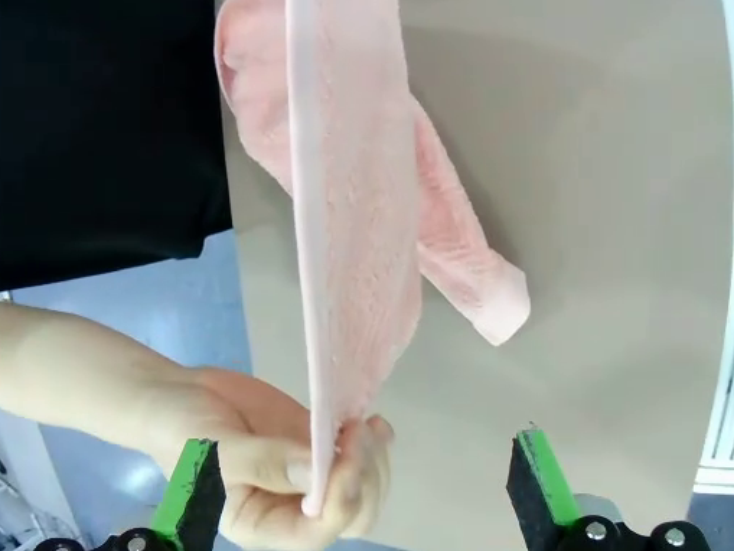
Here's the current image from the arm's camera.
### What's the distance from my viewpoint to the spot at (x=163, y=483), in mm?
Around 2346 mm.

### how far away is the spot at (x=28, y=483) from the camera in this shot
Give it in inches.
Around 128.1 in.

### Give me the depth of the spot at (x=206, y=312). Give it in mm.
Around 1949 mm.

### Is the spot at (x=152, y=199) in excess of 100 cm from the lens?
No.

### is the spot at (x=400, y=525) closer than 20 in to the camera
No.

